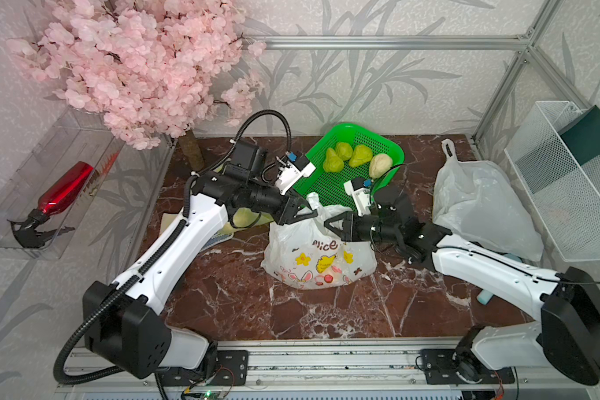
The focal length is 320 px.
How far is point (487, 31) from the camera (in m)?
0.960
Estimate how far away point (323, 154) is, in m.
1.112
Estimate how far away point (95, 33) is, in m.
0.542
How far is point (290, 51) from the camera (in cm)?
101.5
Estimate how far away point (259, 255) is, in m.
0.932
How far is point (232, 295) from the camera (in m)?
0.860
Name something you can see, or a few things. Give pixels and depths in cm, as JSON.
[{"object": "red black hair brush", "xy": [27, 231], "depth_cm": 59.6}, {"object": "pink cherry blossom tree", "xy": [153, 54], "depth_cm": 73.2}, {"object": "white plastic bag", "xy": [481, 196], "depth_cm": 98.1}, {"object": "green pear with stem", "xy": [332, 164], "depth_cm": 107.1}]
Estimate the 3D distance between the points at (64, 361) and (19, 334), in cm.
40.4
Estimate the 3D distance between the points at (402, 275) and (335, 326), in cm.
23.2
